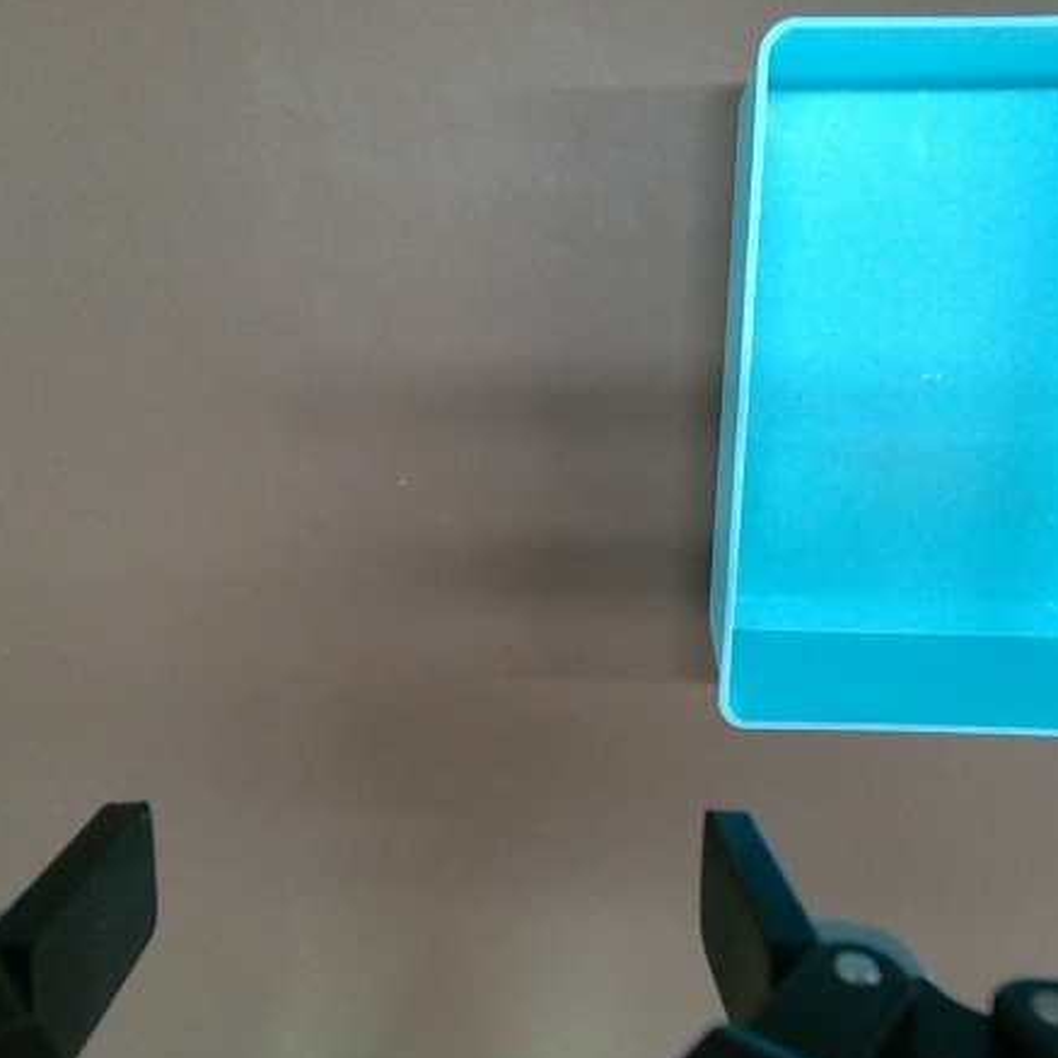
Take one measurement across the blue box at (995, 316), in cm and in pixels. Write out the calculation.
Actual span ≈ 32.2 cm
Edge pixels: (982, 731), (1005, 21)
Span in pixels = √((1005 − 982)² + (731 − 21)²) = 710 px
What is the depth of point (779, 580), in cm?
54.4
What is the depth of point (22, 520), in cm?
57.1
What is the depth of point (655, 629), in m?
0.560
